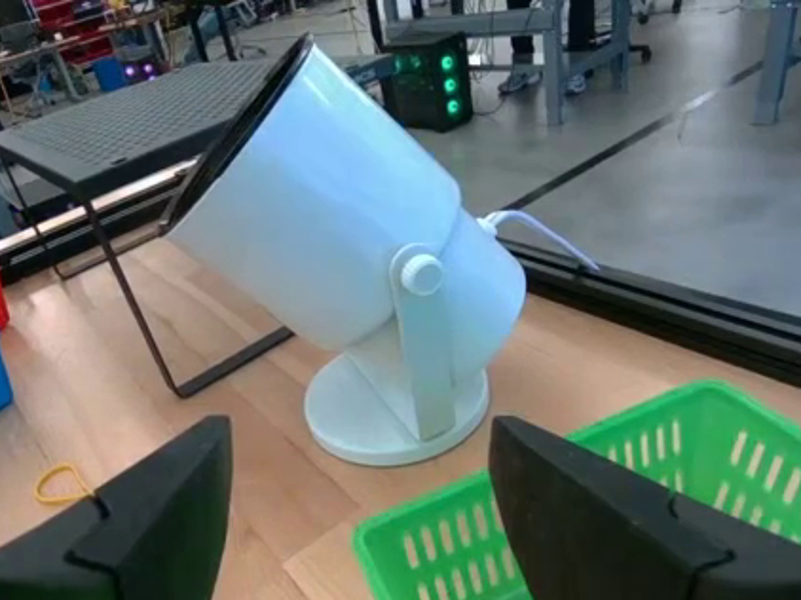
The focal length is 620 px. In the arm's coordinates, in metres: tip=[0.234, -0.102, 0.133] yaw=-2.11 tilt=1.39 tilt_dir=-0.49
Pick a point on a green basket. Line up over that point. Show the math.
Green basket: at (699, 439)
Going straight down, the gripper lands: below the picture
Gap right in the picture ~ 0.114 m
Gap up in the picture ~ 0.098 m
Picture right, in the arm's axes = (cos(yaw), sin(yaw)) = (cos(-2.11), sin(-2.11)) = (-0.513, -0.858)
Picture up, in the arm's axes = (-sin(yaw), cos(yaw)) = (0.858, -0.513)
Move = gap right * picture right + gap up * picture up = 0.114 * (-0.513, -0.858) + 0.098 * (0.858, -0.513) = (0.026, -0.148) m
New position = tip + move = (0.234, -0.102) + (0.026, -0.148) = (0.260, -0.250) m
Length of the move = sqrt(0.026**2 + (-0.148)**2) = 0.150 m
Lined up to begin with (within 0.02 m)? 0.150 >= 0.02, so no
